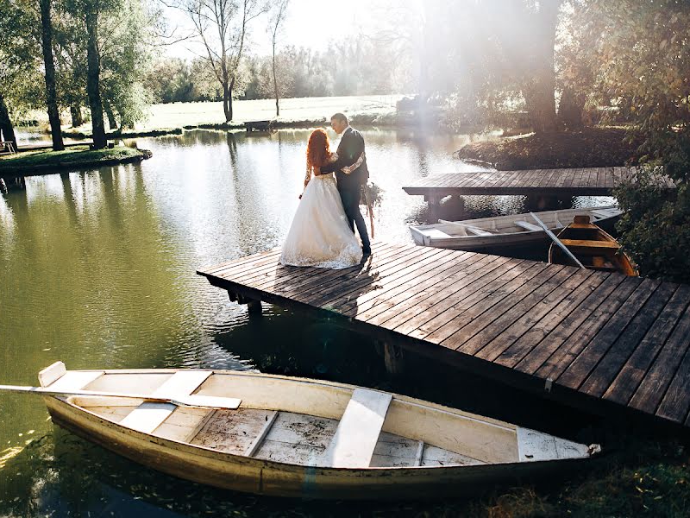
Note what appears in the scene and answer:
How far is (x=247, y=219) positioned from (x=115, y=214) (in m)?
4.96

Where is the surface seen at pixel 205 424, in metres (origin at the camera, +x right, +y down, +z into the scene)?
(-1.45, 1.72, 5.86)

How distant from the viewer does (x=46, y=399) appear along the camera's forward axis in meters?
6.28

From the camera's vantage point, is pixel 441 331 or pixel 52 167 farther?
pixel 52 167

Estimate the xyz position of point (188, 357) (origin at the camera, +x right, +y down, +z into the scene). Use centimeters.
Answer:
(-226, 142, 813)

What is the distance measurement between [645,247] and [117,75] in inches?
1122

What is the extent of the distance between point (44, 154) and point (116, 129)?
51.0 feet

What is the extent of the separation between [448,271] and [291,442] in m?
4.07

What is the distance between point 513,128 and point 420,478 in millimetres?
27415

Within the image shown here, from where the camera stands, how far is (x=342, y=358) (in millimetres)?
7957

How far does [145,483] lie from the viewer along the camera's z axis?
5.55 metres

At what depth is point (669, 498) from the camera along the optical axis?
161 inches

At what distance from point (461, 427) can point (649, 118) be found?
581cm

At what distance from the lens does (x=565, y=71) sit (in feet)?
65.4

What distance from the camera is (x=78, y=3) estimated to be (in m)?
27.9

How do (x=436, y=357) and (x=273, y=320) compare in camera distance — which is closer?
(x=436, y=357)

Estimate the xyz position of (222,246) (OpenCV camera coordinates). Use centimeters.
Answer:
(-292, -30, 1339)

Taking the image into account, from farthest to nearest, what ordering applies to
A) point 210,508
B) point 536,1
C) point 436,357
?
point 536,1, point 436,357, point 210,508

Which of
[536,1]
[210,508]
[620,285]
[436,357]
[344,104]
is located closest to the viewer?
[210,508]

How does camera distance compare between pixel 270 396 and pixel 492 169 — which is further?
pixel 492 169

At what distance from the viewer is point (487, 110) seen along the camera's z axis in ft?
77.3

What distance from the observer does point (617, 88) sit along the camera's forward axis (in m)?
8.52

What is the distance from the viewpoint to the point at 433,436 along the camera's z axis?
5.32m
